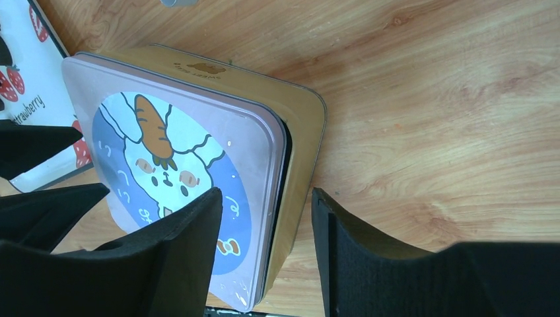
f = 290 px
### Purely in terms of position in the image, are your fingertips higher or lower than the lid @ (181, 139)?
lower

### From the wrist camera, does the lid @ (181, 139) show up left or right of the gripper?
left

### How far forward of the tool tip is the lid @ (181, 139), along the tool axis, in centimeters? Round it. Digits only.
5

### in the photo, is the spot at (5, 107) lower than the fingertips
no

